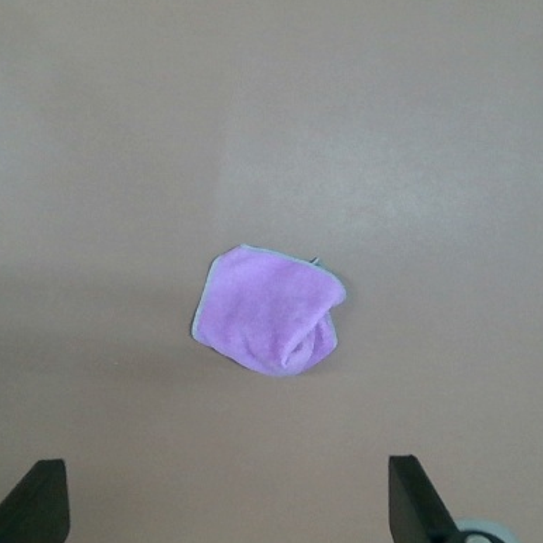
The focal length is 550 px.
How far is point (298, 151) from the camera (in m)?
0.630
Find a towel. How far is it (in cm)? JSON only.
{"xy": [267, 301], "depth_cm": 62.6}
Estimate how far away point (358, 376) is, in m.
0.650
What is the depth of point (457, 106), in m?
0.625
